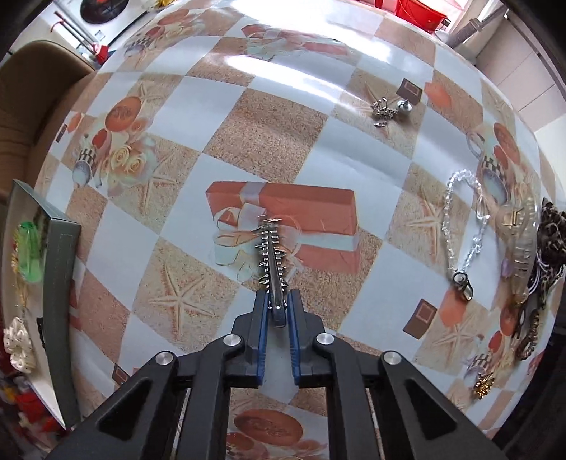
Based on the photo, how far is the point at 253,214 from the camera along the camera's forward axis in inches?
5.25

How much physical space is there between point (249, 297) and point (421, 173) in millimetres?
144

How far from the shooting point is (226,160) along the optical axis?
138mm

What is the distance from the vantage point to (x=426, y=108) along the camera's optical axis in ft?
0.444

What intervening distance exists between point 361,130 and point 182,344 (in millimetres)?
192

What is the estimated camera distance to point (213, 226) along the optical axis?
0.438 feet

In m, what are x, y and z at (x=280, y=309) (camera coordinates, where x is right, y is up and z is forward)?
(-0.001, -0.043, 0.115)

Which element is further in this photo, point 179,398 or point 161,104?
point 161,104

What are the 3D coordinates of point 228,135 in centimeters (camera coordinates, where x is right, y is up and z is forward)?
(-3.7, 6.6, 14.0)

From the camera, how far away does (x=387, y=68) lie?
139mm

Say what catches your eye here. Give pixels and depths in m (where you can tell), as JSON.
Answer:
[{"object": "silver spiked hair clip", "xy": [272, 253], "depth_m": 0.126}, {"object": "leopard scrunchie", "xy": [553, 229]}, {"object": "brown chair", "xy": [27, 104]}, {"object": "clasp", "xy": [463, 285], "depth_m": 0.119}, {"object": "gold brooch", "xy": [482, 386]}]

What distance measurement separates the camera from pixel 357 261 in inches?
5.04

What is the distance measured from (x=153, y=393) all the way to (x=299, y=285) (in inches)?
3.86

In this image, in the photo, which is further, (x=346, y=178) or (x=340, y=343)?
(x=346, y=178)

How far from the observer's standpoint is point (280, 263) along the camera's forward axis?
126 millimetres

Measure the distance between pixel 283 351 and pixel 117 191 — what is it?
172 mm

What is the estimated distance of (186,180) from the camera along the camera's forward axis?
0.138 meters

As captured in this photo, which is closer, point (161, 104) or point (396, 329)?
point (396, 329)
